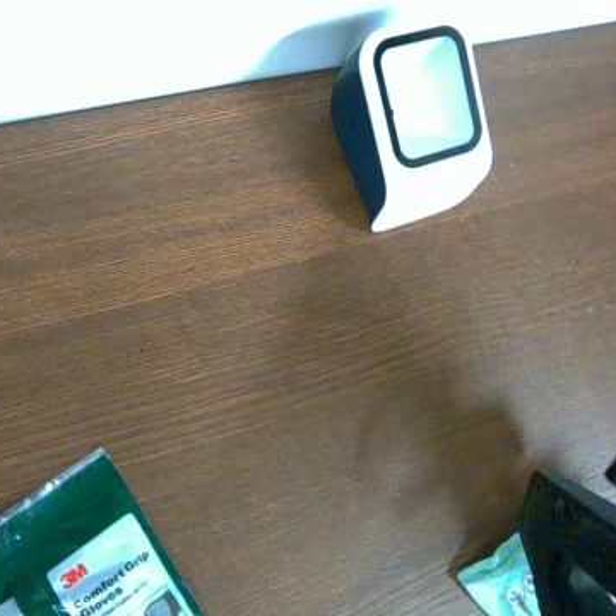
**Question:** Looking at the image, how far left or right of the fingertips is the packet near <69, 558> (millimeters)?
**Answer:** left 111

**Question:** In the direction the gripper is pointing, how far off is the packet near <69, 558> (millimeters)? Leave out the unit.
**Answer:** 165

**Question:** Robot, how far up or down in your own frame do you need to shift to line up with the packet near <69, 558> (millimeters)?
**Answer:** down 213

